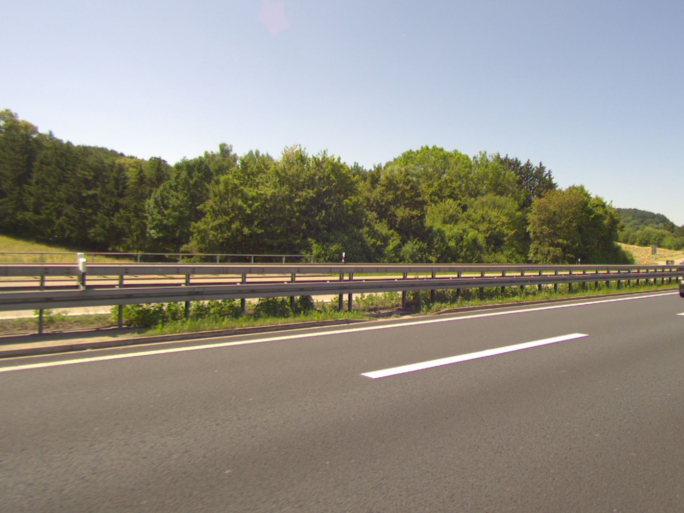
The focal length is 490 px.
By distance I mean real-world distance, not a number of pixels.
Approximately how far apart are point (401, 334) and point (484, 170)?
211 ft

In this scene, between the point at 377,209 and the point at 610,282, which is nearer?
the point at 610,282

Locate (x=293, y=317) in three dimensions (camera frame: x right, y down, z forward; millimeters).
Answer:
(-1131, 1396, 11694)

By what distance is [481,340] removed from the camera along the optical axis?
29.6 feet

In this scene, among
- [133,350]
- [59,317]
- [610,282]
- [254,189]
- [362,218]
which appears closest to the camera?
[133,350]

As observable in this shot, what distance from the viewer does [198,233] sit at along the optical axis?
34.3 m

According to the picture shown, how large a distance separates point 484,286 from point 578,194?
44.4 metres

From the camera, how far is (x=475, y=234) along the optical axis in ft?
145

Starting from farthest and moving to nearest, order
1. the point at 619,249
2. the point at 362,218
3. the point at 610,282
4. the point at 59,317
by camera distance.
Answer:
the point at 619,249
the point at 362,218
the point at 610,282
the point at 59,317

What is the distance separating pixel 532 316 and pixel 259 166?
90.0ft

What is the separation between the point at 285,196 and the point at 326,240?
4.15m

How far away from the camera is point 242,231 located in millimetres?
33493

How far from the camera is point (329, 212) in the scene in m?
35.3

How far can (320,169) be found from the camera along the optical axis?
36311mm

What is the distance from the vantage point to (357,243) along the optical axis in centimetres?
3579

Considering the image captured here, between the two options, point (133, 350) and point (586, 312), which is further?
point (586, 312)

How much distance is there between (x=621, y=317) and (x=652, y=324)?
148cm

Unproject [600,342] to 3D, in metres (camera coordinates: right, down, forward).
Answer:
(4.85, 1.55, 8.77)

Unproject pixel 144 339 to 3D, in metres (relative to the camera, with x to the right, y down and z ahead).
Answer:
(-3.70, 1.51, 9.47)

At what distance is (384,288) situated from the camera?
13914 millimetres

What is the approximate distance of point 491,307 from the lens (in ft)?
52.3

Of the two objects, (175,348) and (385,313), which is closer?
(175,348)

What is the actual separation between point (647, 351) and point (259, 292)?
8.03 m
